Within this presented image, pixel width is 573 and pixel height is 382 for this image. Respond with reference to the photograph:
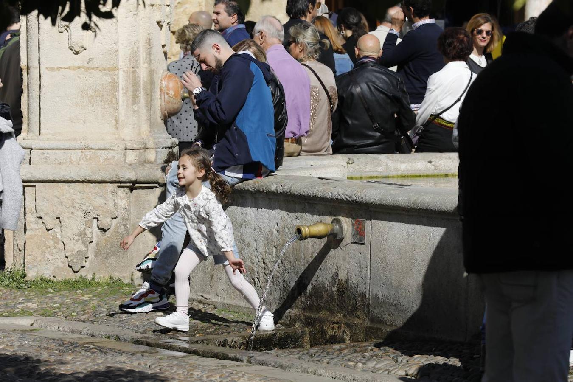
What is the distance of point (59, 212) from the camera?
15.1m

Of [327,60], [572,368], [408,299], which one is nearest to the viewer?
[572,368]

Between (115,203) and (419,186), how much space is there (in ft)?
12.3

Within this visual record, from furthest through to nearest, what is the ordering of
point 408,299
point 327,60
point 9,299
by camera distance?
point 327,60 > point 9,299 > point 408,299

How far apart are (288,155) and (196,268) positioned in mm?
1698

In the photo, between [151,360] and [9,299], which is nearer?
[151,360]

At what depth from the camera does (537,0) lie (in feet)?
87.5

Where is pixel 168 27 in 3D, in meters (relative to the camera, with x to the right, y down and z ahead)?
(-0.99, -1.36, 16.12)

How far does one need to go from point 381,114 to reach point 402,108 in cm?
20

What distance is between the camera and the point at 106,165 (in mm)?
15039

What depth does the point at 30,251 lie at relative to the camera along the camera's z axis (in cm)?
1528

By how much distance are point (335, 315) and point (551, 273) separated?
6.01 metres

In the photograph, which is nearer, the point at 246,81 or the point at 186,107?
the point at 246,81

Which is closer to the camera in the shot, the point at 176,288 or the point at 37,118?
the point at 176,288

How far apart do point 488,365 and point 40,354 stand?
4466 mm

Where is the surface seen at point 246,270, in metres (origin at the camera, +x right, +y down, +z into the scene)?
(-0.28, 0.56, 13.78)

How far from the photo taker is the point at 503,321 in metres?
6.77

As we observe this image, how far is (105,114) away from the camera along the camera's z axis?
15180 millimetres

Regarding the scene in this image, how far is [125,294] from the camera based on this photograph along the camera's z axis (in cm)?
1454

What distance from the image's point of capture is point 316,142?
53.7 ft

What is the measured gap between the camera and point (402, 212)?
11336 mm

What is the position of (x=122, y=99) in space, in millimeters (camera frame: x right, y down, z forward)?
(-1289, -720, 15156)

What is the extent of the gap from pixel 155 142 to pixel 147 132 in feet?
0.38
